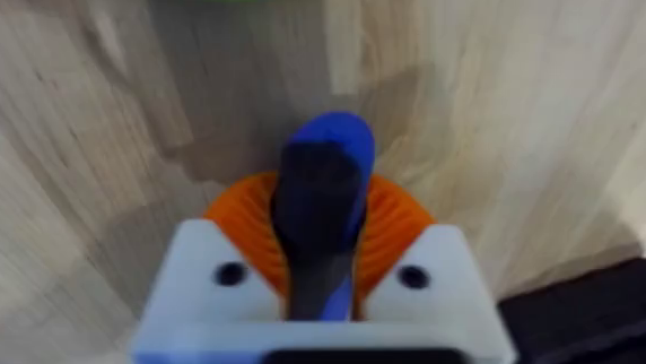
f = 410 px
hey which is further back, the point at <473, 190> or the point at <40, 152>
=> the point at <473, 190>
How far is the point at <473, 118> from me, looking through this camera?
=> 8.3in
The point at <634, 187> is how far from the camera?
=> 12.1in
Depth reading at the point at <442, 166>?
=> 9.1in
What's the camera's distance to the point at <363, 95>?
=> 7.1in
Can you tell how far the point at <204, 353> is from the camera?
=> 4.0in
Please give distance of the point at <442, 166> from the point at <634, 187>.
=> 7.2in
